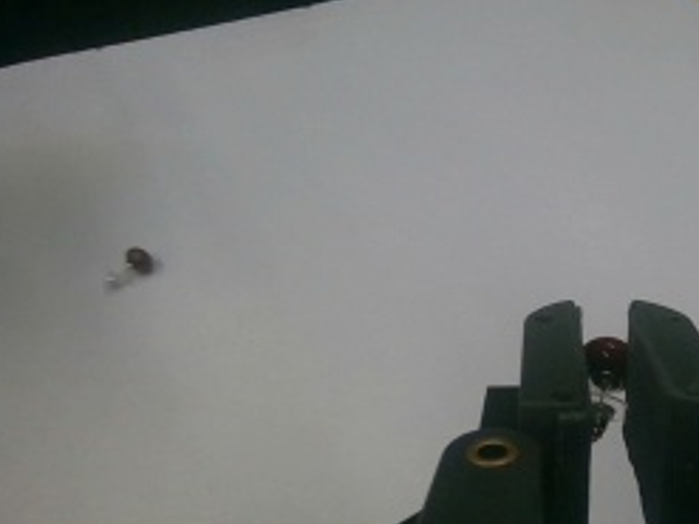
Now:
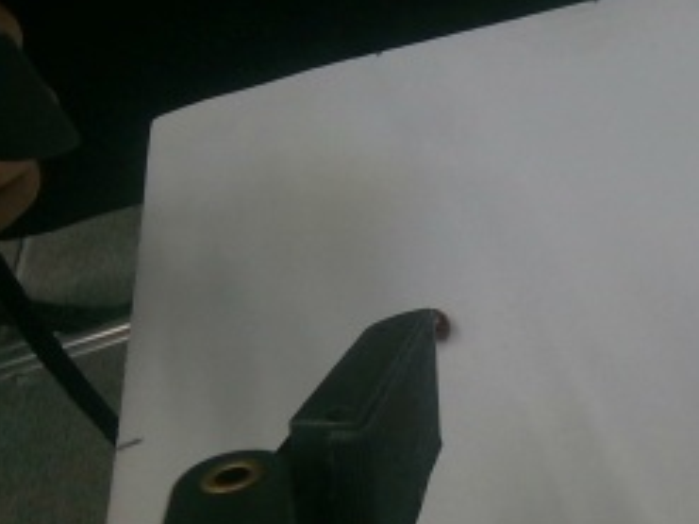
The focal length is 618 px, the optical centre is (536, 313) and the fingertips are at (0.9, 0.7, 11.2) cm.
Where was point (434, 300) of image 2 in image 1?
[141, 242]
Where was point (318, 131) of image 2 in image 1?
[36, 115]
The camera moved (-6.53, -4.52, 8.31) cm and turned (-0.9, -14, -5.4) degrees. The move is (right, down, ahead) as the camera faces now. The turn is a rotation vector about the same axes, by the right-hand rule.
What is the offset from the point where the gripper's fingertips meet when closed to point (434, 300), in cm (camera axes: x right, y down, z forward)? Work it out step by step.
Same point in image 1: (141, 242)
Lens distortion: small
Corrected for the turn = (141, 242) rotated by (0.9, 14, 5.4) degrees = (335, 214)
Shift in x = 335 − 434 = -99 px
Pixels from centre = 335 − 536 = -201 px
Depth = (focal length × move right − pixels from centre × move ahead) ÷ shift = (618 × (-6.53) − (-201) × 8.31) ÷ (-99) = (-4035.54 − (-1670.31)) ÷ (-99) = -2365.23 ÷ (-99) = 23.9 cm
Right of the camera = (x − centre x) × depth ÷ focal length = (434 − 536) × 23.9 ÷ 618 = -3.9 cm
Down from the camera = (y − centre y) × depth ÷ focal length = (300 − 313) × 23.9 ÷ 618 = -0.5 cm
Offset = (right, down, depth) − fingertips = (-3.9, -0.5, 23.9) − (0.9, 0.7, 11.2) = (-4.8, -1.2, 12.7) cm
Would the fingertips close on that exact spot? no
